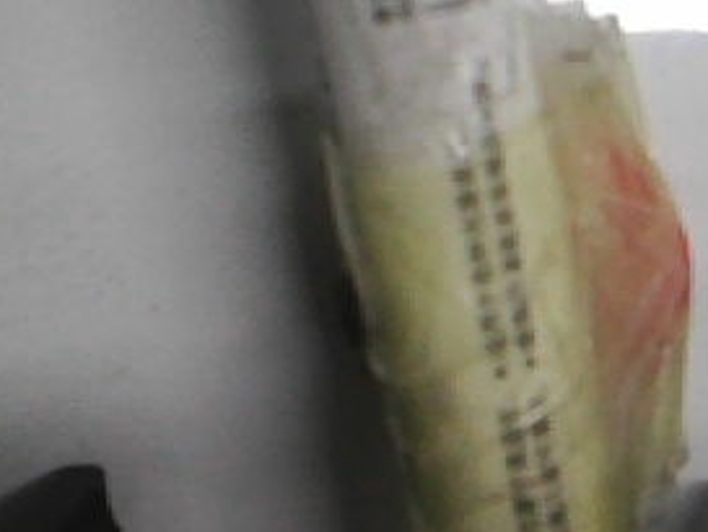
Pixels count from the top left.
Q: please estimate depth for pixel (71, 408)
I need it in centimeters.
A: 11.9 cm
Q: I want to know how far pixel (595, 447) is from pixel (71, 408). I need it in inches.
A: 2.0 in
